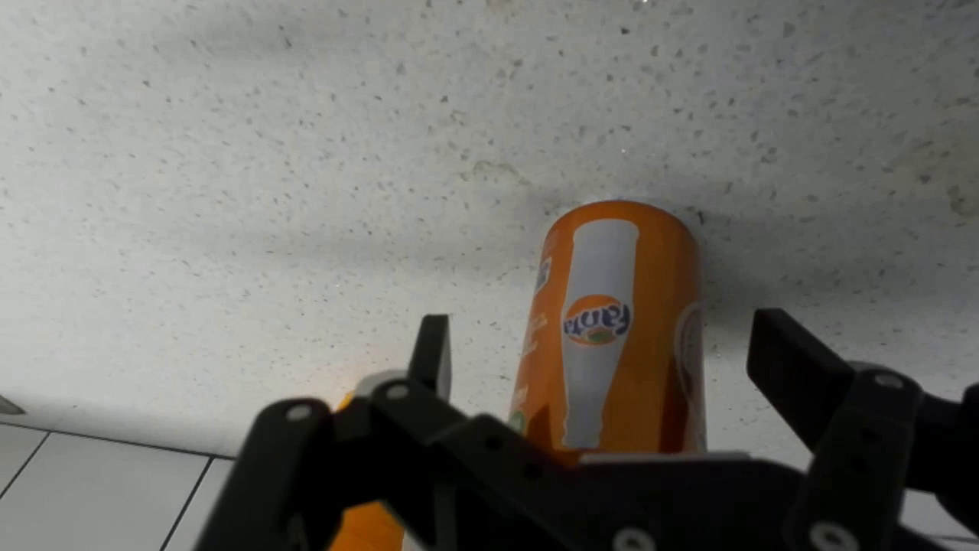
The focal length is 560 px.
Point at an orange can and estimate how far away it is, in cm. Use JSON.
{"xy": [609, 376], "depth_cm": 13.8}
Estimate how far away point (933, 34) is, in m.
0.129
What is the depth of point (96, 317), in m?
0.340
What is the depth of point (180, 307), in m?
0.306
